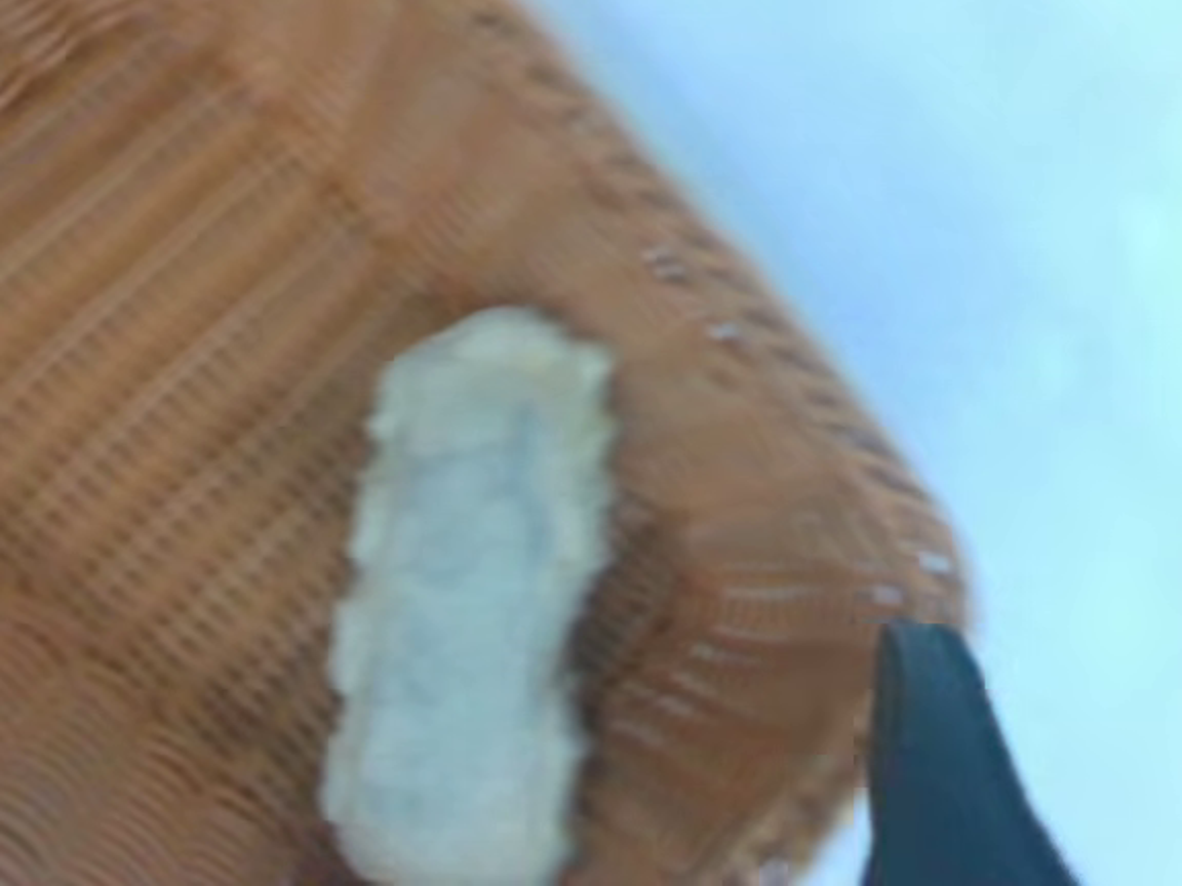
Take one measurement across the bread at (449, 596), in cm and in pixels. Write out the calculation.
Actual size ≈ 5.7 cm
Opposite edges: (351, 584), (577, 613)
Apparent size = √((577 − 351)² + (613 − 584)²) = 228 px
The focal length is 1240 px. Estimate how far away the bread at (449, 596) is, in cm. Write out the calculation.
Depth = focal length × actual size / apparent size = 1240 × 5.7 / 228 = 31.0 cm
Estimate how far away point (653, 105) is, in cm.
38.3
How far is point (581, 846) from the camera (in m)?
0.311
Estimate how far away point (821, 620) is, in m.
0.320
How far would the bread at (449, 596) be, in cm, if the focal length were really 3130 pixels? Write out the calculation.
Depth = focal length × actual size / apparent size = 3130 × 5.7 / 228 = 78.2 cm
